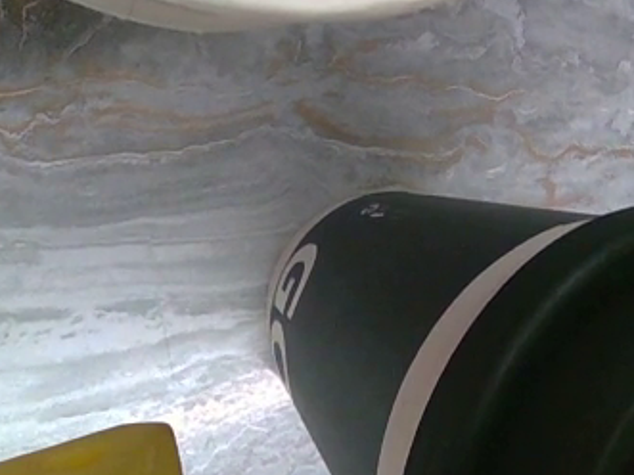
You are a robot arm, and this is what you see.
In the depth comparison of pixel column 33, row 338 and the lid near column 585, row 408, the closer one is the lid near column 585, row 408.
Given pixel column 69, row 8 and pixel column 573, row 332, the farther one from the lens is pixel column 69, row 8.
Checking pixel column 420, row 341 against pixel column 324, row 96, the farther from the camera turns out to be pixel column 324, row 96.
The camera depth at pixel column 393, row 119 is 207 millimeters.
From the lens, pixel column 305, row 73 is about 195 millimeters away.
The segment joining the lid near column 585, row 408 and pixel column 69, row 8 has a length of 141 millimeters.
